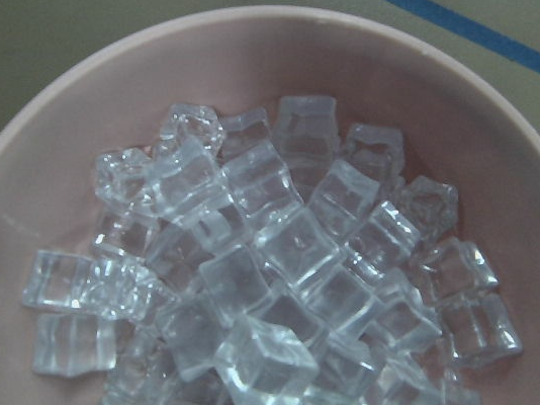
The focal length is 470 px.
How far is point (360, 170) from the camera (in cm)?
18.6
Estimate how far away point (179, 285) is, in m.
0.175
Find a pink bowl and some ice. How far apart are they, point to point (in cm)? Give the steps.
Pink bowl: at (235, 59), depth ≈ 15.9 cm
Ice: at (75, 344), depth ≈ 17.7 cm
Offset across the image ≈ 12.0 cm
Depth offset = 17.7 − 15.9 = 1.8 cm
Total distance = √(offset across the image² + depth offset²) = √(12.0² + 1.8²) = 12.1 cm
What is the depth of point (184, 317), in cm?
17.3
